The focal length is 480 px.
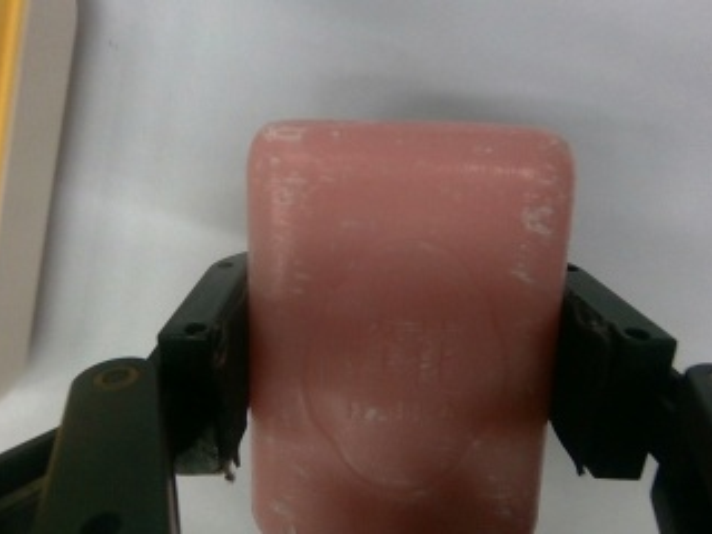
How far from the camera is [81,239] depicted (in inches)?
5.30

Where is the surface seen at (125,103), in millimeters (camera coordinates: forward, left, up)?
(129, 63, 45)

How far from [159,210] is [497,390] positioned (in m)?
0.104

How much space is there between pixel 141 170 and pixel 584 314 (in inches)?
4.55

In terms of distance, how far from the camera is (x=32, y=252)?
121 millimetres

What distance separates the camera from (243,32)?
0.126 m

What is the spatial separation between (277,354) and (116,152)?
0.304 ft

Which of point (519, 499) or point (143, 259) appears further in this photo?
point (143, 259)

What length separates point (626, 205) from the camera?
0.133 meters

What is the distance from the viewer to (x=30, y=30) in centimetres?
10.0

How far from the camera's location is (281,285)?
68mm

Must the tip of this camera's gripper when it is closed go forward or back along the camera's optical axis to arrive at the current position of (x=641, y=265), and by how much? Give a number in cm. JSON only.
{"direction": "forward", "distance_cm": 2.3}

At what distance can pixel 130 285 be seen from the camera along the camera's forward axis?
0.137 meters

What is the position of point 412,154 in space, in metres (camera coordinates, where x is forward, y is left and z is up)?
(0.066, -0.008, 0.015)

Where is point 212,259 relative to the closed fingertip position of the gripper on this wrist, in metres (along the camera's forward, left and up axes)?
(0.023, 0.046, 0.011)

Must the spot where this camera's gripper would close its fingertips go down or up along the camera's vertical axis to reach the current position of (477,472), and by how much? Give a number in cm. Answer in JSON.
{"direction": "down", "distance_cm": 2.3}

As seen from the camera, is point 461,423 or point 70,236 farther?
point 70,236

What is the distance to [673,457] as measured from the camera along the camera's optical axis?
0.209ft

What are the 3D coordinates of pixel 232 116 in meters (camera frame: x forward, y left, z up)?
(0.130, 0.033, 0.041)

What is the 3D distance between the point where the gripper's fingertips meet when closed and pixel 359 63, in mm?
64

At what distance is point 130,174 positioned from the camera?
5.19 inches

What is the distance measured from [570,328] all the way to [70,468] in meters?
0.068

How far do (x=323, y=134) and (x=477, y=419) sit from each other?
4.7 centimetres

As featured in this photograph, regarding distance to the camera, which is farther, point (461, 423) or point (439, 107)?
point (439, 107)

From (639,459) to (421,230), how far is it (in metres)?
0.045
